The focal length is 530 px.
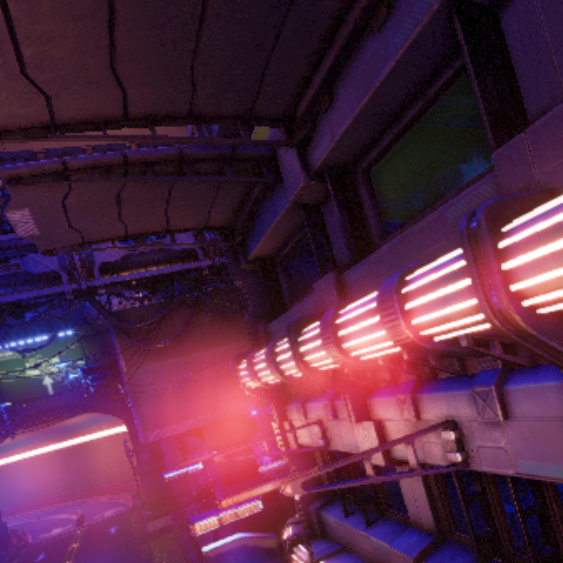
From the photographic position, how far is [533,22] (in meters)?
4.64

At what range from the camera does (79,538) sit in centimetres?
4848

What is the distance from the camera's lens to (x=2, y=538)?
158ft

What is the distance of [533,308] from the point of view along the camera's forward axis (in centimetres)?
369

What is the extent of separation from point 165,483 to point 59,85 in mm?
51872

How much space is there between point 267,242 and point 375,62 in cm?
615

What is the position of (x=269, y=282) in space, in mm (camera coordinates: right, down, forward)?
(-210, 103, 13638)

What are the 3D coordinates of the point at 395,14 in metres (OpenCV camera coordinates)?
(1.25, -2.77, 5.88)

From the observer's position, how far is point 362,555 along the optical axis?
33.3 ft

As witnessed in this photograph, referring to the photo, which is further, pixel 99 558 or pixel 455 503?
pixel 99 558

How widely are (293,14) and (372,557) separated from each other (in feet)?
29.6

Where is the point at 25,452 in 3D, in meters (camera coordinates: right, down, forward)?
(-36.21, 25.37, 81.78)

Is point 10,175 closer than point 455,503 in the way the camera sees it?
No

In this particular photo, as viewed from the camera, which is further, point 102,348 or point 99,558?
point 102,348

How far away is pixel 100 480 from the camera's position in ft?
244

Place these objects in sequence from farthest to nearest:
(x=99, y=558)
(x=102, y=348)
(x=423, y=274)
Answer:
1. (x=102, y=348)
2. (x=99, y=558)
3. (x=423, y=274)

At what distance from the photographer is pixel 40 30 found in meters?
5.97

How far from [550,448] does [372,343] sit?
7.44ft

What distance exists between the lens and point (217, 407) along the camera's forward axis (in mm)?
27553

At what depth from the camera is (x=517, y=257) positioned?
11.7 feet

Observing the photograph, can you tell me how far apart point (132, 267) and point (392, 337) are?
1863 centimetres

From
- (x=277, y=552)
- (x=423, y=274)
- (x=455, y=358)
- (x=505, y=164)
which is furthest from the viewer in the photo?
(x=277, y=552)

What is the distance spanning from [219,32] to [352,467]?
25.2 feet
